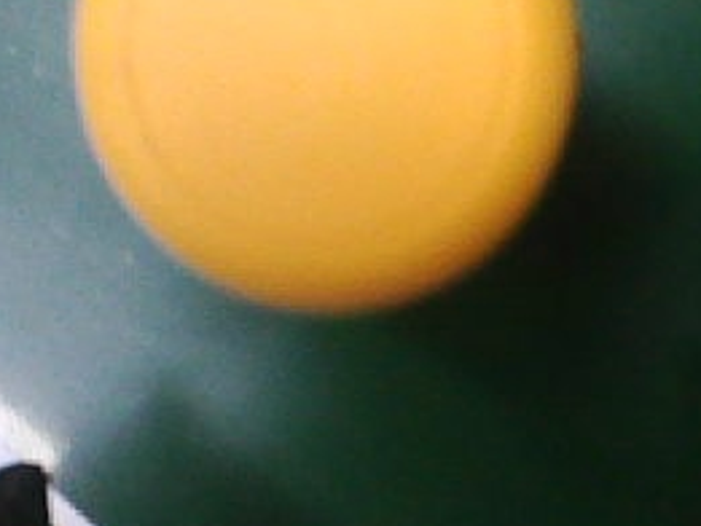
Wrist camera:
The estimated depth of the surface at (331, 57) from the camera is 3.3 inches.
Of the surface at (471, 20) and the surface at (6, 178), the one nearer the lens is the surface at (471, 20).
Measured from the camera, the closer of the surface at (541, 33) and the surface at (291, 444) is the surface at (541, 33).
